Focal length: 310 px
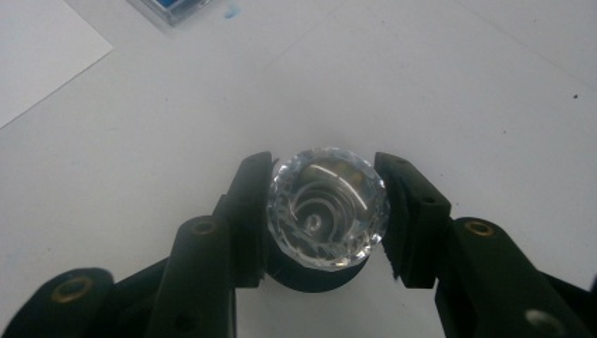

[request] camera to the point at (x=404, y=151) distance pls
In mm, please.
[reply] 175
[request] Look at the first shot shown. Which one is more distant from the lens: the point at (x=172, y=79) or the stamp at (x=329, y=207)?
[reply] point at (x=172, y=79)
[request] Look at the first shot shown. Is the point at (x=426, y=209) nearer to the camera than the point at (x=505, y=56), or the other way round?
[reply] point at (x=426, y=209)
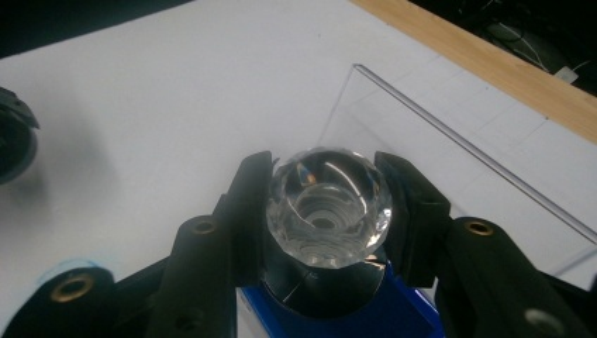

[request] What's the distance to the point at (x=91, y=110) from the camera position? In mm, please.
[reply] 284
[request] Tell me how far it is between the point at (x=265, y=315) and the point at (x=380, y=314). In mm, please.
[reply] 64
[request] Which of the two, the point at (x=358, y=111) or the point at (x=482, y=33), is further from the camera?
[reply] point at (x=482, y=33)
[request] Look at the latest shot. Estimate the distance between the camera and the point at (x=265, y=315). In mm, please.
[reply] 168
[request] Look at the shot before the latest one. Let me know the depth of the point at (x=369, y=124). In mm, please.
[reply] 179
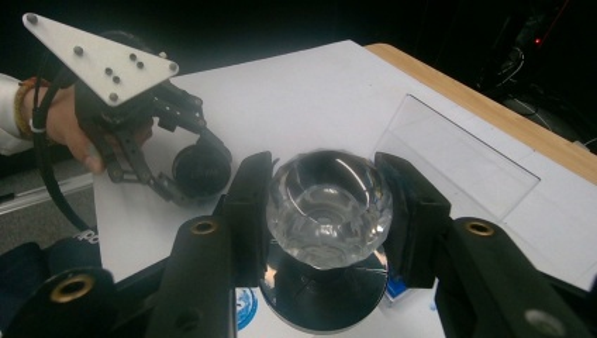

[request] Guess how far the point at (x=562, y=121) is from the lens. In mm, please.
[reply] 1647
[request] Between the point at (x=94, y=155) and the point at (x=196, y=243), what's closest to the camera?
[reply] point at (x=196, y=243)
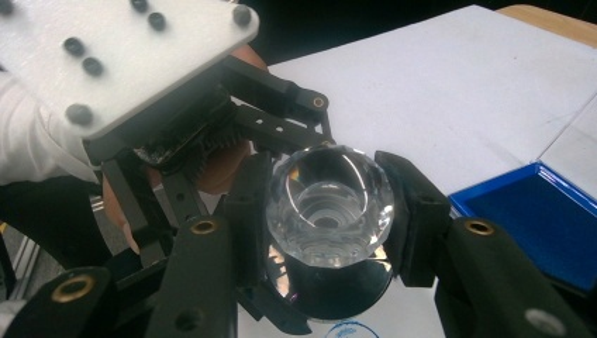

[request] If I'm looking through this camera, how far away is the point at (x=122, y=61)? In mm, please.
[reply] 84
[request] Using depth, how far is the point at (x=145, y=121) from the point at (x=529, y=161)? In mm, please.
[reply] 297
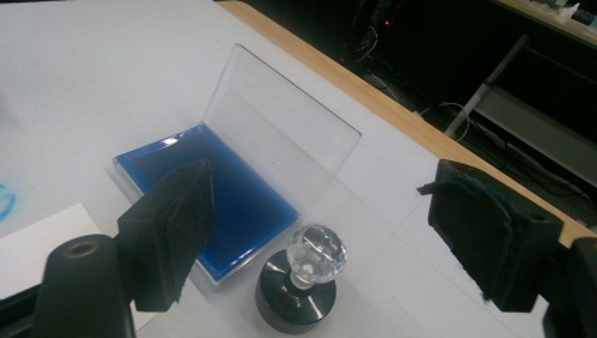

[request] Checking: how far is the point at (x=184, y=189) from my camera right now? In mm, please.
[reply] 77
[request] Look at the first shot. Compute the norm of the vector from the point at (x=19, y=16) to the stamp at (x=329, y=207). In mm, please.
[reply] 232
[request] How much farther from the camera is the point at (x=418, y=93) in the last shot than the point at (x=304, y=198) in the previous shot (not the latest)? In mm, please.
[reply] 1750
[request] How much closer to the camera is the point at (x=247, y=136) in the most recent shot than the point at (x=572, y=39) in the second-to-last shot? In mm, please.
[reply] 131
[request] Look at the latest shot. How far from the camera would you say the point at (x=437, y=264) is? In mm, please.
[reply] 272
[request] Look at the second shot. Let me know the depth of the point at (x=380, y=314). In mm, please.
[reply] 169
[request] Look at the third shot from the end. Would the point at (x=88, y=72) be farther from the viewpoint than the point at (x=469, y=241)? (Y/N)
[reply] Y
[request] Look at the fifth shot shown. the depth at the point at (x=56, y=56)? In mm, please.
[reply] 334
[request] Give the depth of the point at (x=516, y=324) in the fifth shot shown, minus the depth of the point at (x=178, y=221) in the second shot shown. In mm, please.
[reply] 33
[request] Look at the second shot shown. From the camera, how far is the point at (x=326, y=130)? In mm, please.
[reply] 269
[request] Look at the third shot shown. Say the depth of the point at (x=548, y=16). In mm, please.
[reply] 1599
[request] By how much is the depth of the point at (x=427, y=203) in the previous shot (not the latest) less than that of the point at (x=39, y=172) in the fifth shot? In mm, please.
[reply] 161
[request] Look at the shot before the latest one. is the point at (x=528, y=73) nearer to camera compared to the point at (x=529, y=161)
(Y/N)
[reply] N
